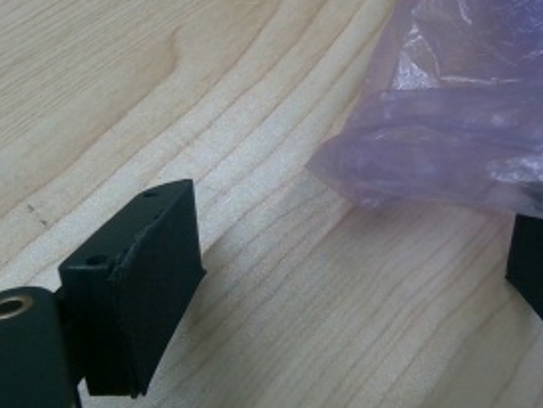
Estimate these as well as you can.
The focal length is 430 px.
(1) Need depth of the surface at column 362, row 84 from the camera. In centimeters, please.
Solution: 12.2
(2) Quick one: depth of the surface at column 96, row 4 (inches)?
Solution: 6.0
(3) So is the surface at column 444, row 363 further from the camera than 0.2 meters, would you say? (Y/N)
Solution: N.
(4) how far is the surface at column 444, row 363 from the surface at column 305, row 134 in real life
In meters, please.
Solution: 0.068
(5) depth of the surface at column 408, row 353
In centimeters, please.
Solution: 9.2
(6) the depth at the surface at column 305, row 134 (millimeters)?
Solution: 121
